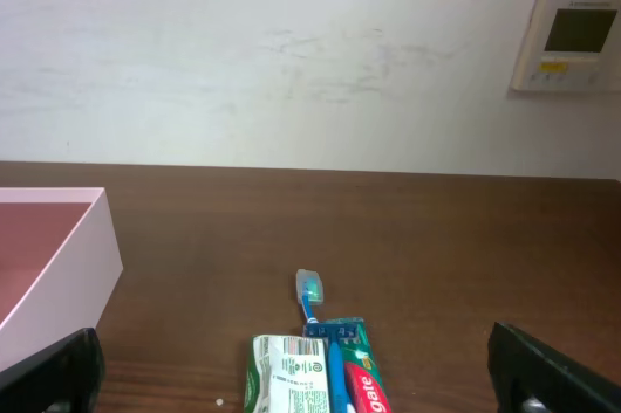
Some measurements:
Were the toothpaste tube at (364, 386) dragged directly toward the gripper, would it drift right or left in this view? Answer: left
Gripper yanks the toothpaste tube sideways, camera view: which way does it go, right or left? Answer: left
